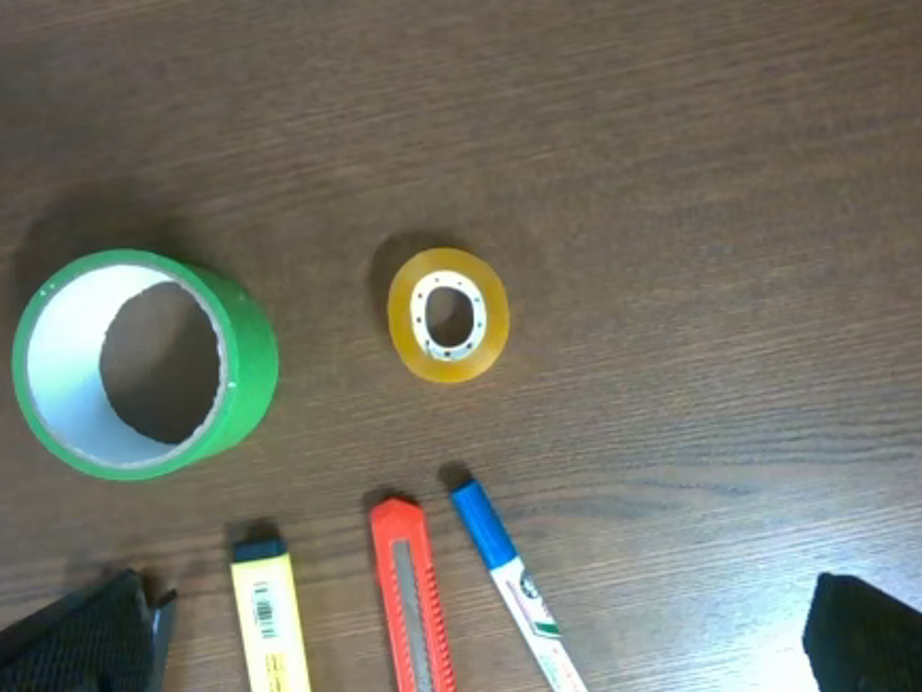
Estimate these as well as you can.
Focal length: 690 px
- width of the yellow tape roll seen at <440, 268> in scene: 51 millimetres.
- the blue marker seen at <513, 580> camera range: 300 millimetres.
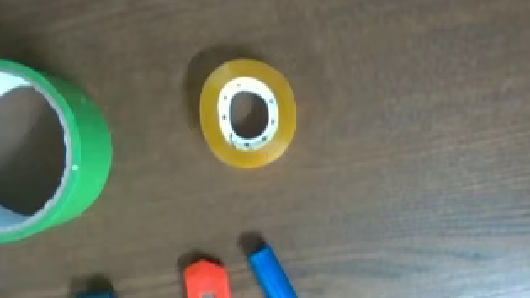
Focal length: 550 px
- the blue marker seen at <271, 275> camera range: 300 millimetres.
